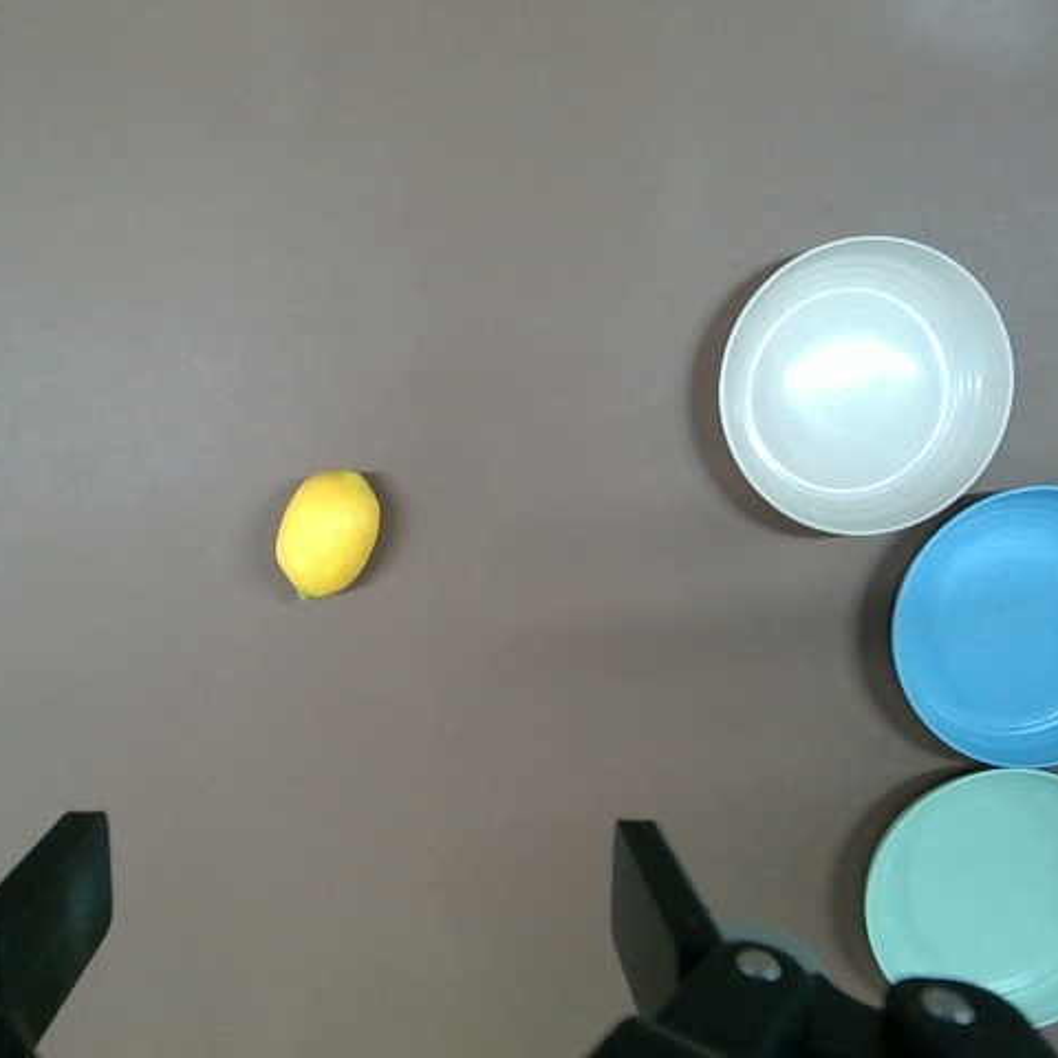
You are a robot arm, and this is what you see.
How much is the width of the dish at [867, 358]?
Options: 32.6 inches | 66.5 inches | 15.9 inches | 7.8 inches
7.8 inches

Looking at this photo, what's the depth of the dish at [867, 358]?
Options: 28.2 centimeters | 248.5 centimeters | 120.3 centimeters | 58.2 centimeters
58.2 centimeters

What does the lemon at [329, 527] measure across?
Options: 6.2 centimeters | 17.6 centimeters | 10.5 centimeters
6.2 centimeters

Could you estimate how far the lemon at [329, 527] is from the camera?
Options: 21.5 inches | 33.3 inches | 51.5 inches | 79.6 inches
21.5 inches

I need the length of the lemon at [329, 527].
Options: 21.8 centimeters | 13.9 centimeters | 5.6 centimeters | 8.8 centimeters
8.8 centimeters

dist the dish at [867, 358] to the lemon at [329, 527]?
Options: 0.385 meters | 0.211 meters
0.385 meters

